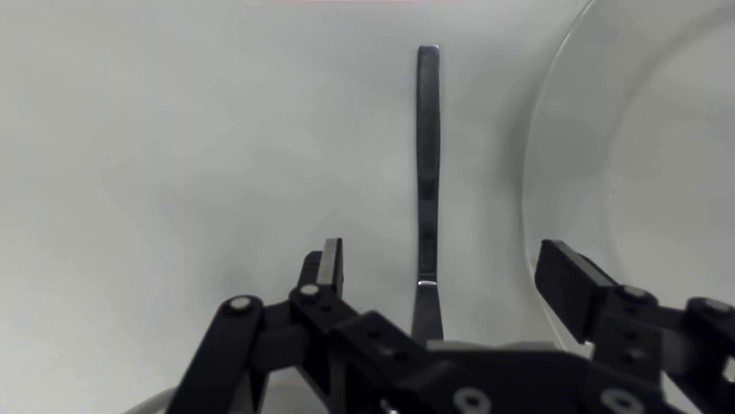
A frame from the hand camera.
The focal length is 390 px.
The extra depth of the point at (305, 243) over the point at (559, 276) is 5.4 centimetres.
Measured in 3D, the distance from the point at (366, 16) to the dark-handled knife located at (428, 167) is 7.9 centimetres.
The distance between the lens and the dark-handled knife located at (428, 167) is 19.2 centimetres.
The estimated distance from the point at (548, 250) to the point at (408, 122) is 8.6 centimetres.
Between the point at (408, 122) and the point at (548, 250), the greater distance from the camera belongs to the point at (408, 122).
